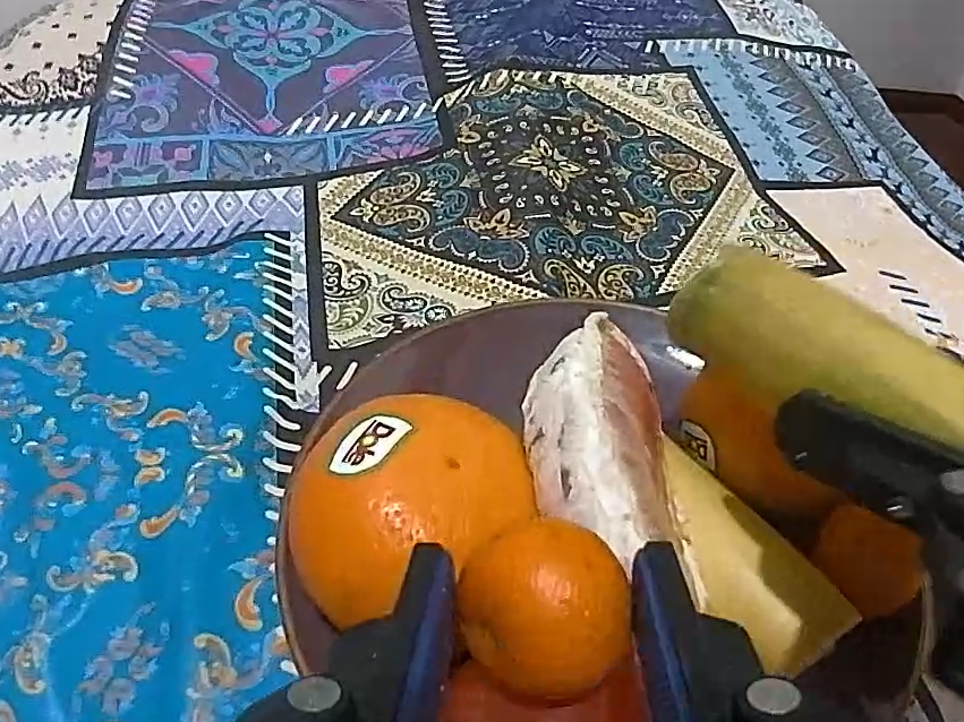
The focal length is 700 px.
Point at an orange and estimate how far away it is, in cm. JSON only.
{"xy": [410, 467], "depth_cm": 14.9}
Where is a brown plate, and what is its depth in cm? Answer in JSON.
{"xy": [486, 355], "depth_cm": 23.7}
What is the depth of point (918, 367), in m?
0.13
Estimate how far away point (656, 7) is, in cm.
42.8
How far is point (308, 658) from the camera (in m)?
0.15
